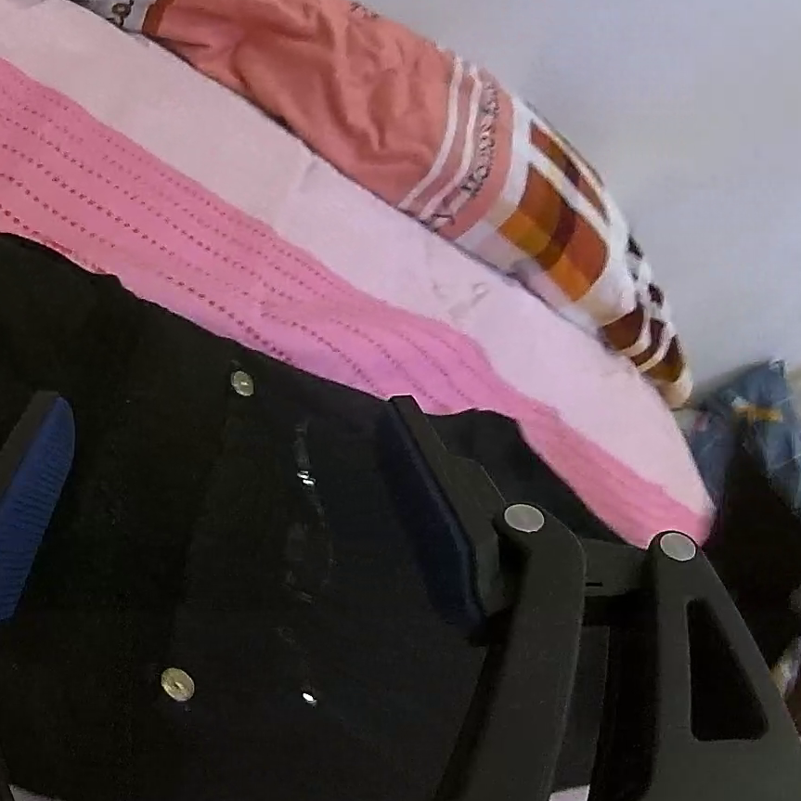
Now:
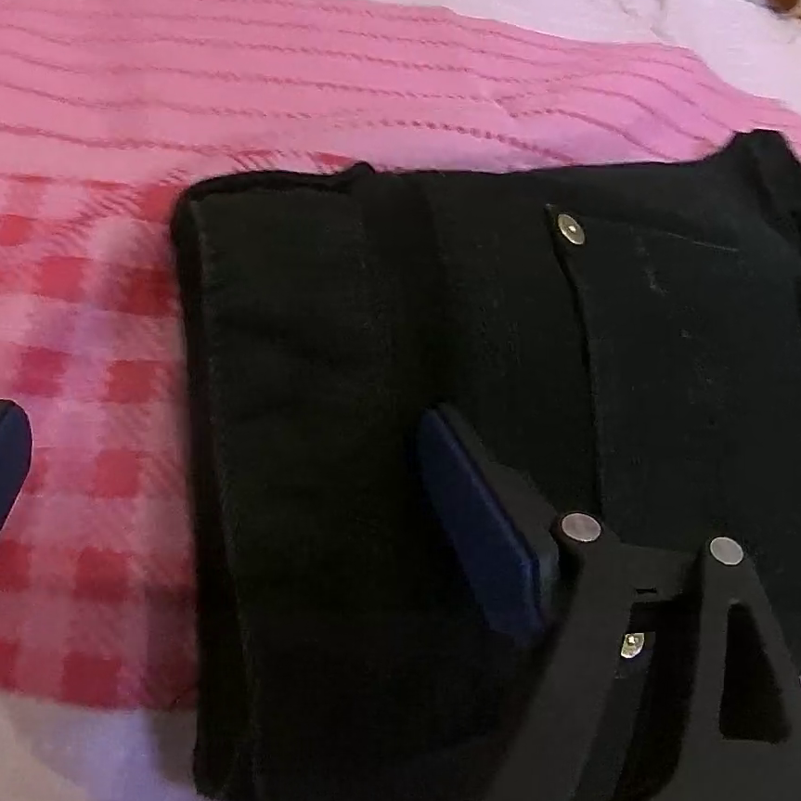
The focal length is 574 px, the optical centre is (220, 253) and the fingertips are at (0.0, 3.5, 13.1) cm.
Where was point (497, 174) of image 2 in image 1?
[214, 334]
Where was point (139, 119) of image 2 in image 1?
[3, 189]
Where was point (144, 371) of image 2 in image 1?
out of view
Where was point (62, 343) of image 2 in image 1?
out of view
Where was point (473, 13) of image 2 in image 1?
[292, 239]
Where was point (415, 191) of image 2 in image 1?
[139, 311]
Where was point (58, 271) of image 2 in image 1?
out of view
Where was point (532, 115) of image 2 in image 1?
[280, 322]
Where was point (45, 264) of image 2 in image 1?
out of view
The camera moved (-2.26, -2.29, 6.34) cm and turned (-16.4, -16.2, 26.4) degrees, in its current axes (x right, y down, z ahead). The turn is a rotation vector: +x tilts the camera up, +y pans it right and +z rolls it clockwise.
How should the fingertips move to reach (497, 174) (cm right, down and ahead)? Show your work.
Same point in image 1: (214, 334)
Lens distortion: too large to triangulate
Depth ≈ 15.2 cm
Right of the camera ≈ 8.0 cm
Down from the camera ≈ -2.3 cm
From the fingertips = (right, down, depth) - fingertips = (8.0, -2.3, 15.2) - (0.0, 3.5, 13.1) = (8.0, -5.8, 2.1) cm
If I closed now, would that point be between the fingertips? no
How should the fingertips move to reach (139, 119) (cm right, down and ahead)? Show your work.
Same point in image 1: (3, 189)
Lens distortion: too large to triangulate
Depth ≈ 20.0 cm
Right of the camera ≈ -2.9 cm
Down from the camera ≈ -4.8 cm
From the fingertips = (right, down, depth) - fingertips = (-2.9, -4.8, 20.0) - (0.0, 3.5, 13.1) = (-2.9, -8.3, 6.9) cm
If I closed now, would that point be between the fingertips? no
